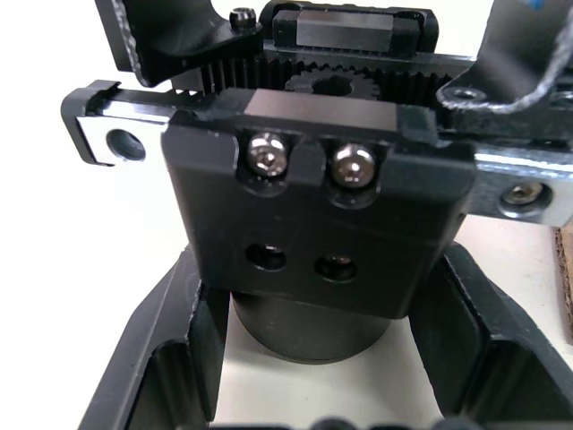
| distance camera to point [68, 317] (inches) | 3.9 |
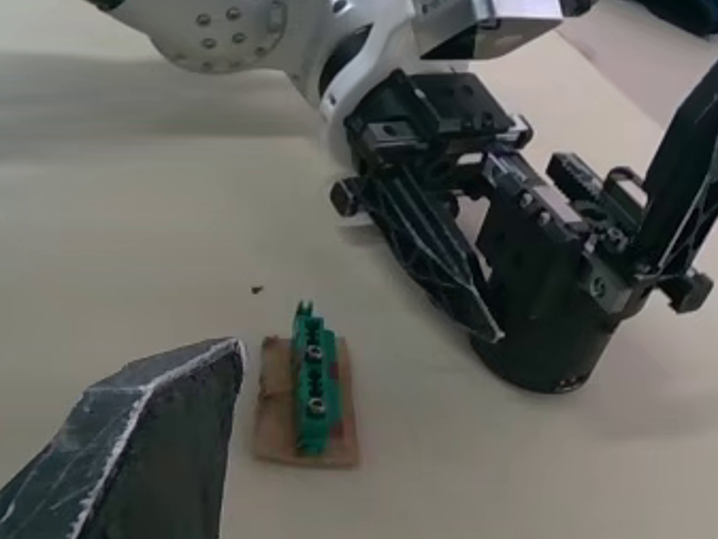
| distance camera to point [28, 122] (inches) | 14.0 |
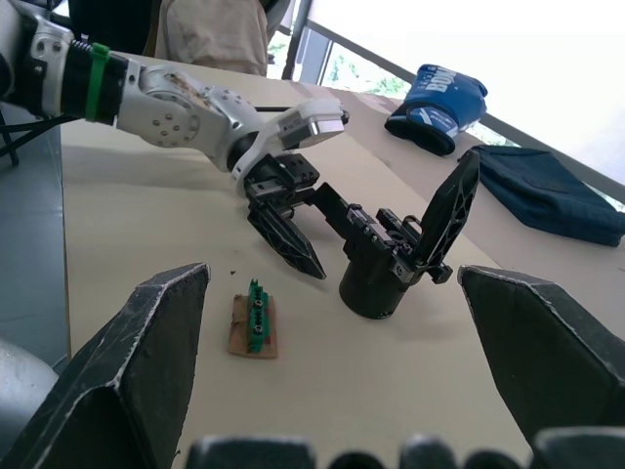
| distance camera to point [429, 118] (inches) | 27.9 |
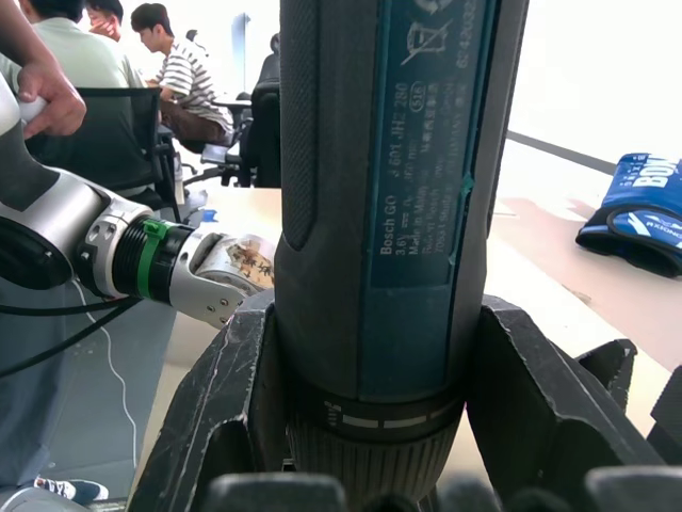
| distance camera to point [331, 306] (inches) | 2.6 |
